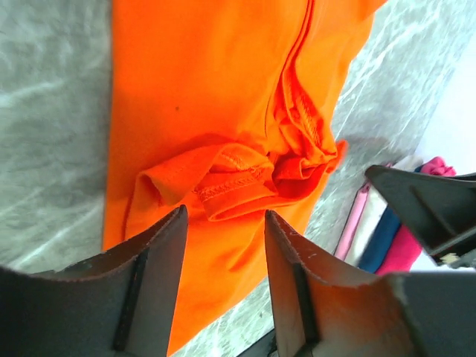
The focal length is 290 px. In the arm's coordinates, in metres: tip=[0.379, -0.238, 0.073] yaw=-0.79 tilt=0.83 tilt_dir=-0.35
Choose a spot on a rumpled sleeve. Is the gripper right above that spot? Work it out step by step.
Rumpled sleeve: at (224, 190)
Where the gripper would land: (162, 171)
Error right in the image ≈ 0.023 m
Error up in the image ≈ -0.009 m
Image right, in the arm's axes = (cos(yaw), sin(yaw)) = (cos(-0.79), sin(-0.79)) = (0.704, -0.710)
Image up, in the arm's axes = (-sin(yaw), cos(yaw)) = (0.710, 0.704)
Move = error right × image right + error up × image up = 0.023 × (0.704, -0.710) + (-0.009) × (0.710, 0.704) = (0.010, -0.023) m
Target = tip + move = (0.379, -0.238) + (0.010, -0.023) = (0.389, -0.261) m
Length of the move = √(0.010² + (-0.023)²) = 0.025 m
Lined up (within 0.02 m)? 0.025 ≥ 0.02, so no
